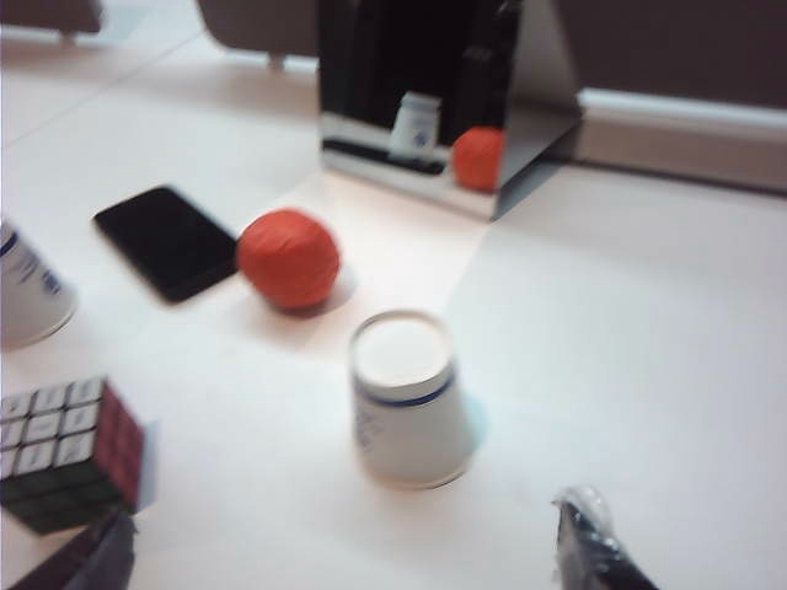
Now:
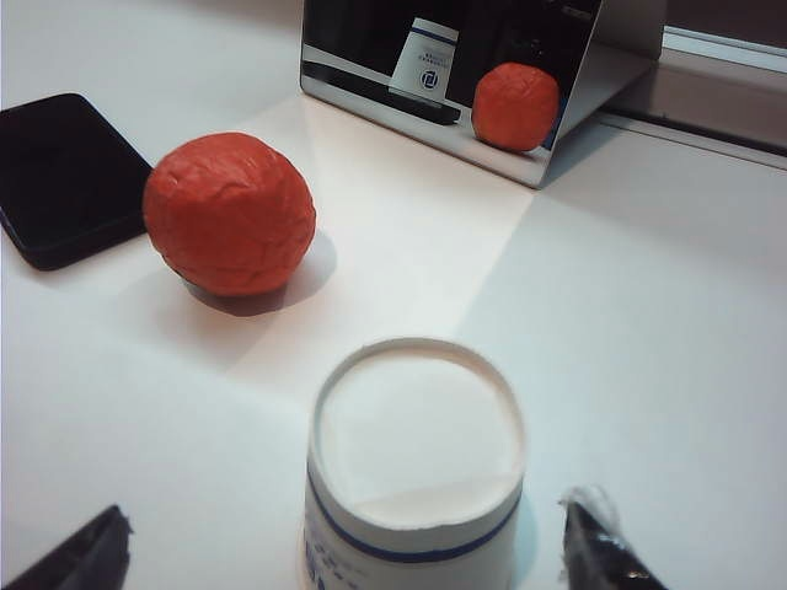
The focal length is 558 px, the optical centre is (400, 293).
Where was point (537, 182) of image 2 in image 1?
[491, 217]
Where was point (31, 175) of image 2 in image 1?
[153, 244]
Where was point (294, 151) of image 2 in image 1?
[324, 211]
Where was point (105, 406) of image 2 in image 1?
[226, 378]
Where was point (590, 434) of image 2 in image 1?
[519, 371]
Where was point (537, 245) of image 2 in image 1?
[491, 260]
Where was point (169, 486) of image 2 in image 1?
[270, 416]
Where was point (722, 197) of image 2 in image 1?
[622, 215]
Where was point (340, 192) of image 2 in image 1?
[356, 236]
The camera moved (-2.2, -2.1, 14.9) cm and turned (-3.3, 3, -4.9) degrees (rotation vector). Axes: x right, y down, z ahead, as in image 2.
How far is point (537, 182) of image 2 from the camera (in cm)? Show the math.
Match in image 1: (491, 217)
Lens distortion: small
Corrected for the turn = (491, 217) rotated by (3.3, -3, 4.9) degrees = (469, 192)
Shift in x = 469 - 537 = -68 px
Pixels from centre = 469 - 400 = 69 px
Depth = (focal length × move right - pixels from centre × move ahead) / shift = (558 × (-2.2) - 69 × 14.9) / (-68) = (-1227.6 - 1028.1) / (-68) = -2255.7 / (-68) = 33.2 cm
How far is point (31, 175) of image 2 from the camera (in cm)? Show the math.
Match in image 1: (153, 244)
Lens distortion: small
Corrected for the turn = (153, 244) rotated by (3.3, -3, 4.9) degrees = (122, 187)
Shift in x = 122 - 31 = 91 px
Pixels from centre = 122 - 400 = -278 px
Depth = (focal length × move right - pixels from centre × move ahead) / shift = (558 × (-2.2) - (-278) × 14.9) / 91 = (-1227.6 - (-4142.2)) / 91 = 2914.6 / 91 = 32.0 cm
